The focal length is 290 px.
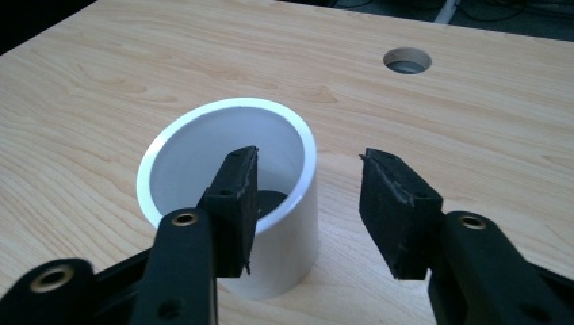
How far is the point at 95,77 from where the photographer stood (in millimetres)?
371

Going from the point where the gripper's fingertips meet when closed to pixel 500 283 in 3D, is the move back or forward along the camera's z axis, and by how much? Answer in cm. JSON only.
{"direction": "back", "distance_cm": 5.9}

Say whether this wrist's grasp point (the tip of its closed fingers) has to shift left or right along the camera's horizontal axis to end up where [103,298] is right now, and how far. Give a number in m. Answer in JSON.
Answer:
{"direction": "left", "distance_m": 0.047}

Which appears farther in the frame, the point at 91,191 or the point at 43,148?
the point at 43,148

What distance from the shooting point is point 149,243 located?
0.724 ft

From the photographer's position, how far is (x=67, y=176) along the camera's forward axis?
0.27 meters

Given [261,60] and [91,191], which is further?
[261,60]

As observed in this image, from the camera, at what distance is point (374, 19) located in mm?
372

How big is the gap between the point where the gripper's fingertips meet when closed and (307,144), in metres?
0.03

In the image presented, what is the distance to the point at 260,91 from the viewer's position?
12.33 inches

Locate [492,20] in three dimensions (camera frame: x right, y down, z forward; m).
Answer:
(1.017, -0.702, 1.436)

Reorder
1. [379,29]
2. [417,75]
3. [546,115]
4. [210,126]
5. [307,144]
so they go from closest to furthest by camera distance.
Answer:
[307,144] < [210,126] < [546,115] < [417,75] < [379,29]

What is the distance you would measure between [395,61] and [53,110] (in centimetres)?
39.9

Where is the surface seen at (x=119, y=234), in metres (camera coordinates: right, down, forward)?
(-0.130, 0.056, 0.228)

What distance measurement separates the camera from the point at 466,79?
0.29 meters

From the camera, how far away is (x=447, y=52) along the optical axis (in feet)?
1.04

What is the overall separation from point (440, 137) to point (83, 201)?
0.31 meters

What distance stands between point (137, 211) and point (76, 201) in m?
0.06

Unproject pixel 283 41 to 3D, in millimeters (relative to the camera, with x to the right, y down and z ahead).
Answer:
(-3, -153, 368)

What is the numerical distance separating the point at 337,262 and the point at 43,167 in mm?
292

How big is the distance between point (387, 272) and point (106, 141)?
0.936 feet

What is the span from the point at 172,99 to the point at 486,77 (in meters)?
0.32

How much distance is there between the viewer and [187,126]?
0.16 metres

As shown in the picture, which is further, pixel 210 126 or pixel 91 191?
pixel 91 191

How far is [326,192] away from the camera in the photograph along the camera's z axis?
229mm

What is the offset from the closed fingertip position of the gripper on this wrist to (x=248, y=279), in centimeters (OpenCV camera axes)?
(-2.9, 5.5, 4.6)

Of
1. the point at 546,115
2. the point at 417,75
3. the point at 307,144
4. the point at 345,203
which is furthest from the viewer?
the point at 417,75
